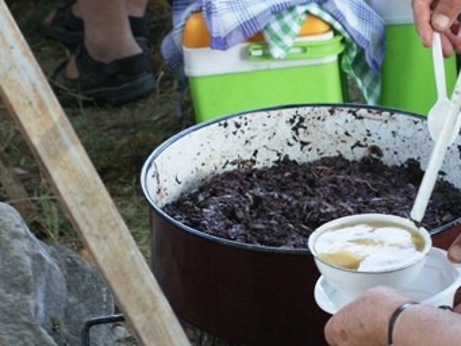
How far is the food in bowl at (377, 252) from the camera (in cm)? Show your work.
Edge pixels: (308, 247), (431, 247)
Physical size ≈ 21.0 cm
Size in pixels = 431 - 308 = 123 px
Focal length ≈ 1260 px
Depth = focal length · physical size / size in pixels = 1260 · 21.0 / 123 = 215.1 cm
